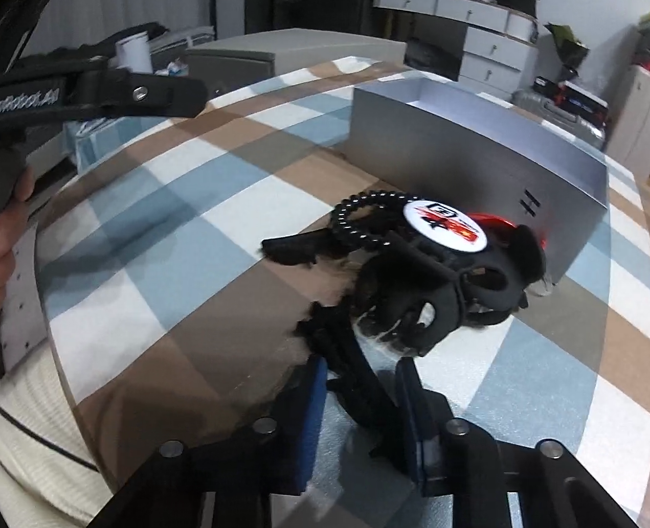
The point at (498, 52): less than 0.8 m from camera? Yes or no? -> no
Between the point at (233, 76) and the point at (254, 297), how far is it in m? -> 0.548 m
Distance of the point at (160, 245) from the lens in m? -> 0.181 m
